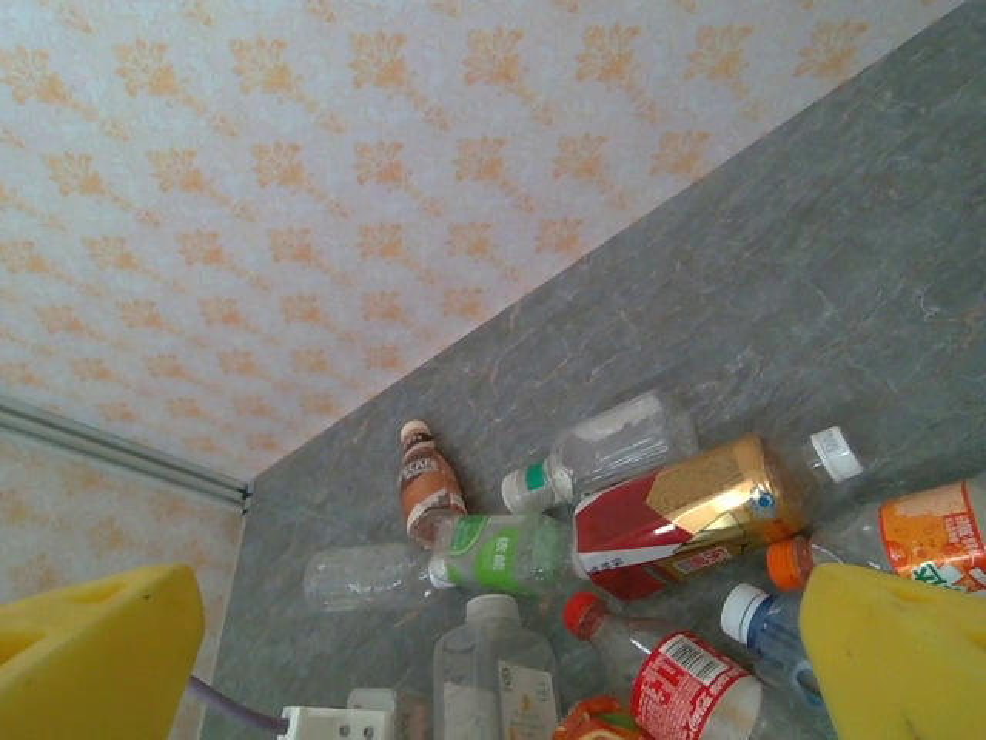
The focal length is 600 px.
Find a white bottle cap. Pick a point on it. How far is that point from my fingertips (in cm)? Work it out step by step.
Where the fingertips would meet: pixel (501, 591), depth: about 9.3 cm
White bottle cap: pixel (741, 605), depth: about 34.6 cm
Ahead = object depth - fingertip depth = 34.6 - 9.3 = 25.3 cm
Right of the fingertips: about 14.0 cm
Down from the fingertips: about 10.4 cm
Total distance = sqrt(ahead^2 + right^2 + down^2) = sqrt(25.3^2 + 14.0^2 + 10.4^2) = 30.7 cm
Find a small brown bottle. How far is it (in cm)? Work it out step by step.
Pixel: (429, 486)
Edges: (399, 488), (455, 479)
Apparent span = sqrt((455 - 399)^2 + (488 - 479)^2) = 57 px
Real span: about 5.5 cm
Depth = focal length * real span / apparent span = 600 * 5.5 / 57 = 57.9 cm
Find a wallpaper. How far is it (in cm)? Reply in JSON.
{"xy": [268, 201], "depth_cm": 59.0}
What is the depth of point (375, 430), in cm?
77.9
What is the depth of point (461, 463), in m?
0.637
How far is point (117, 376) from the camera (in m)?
0.784
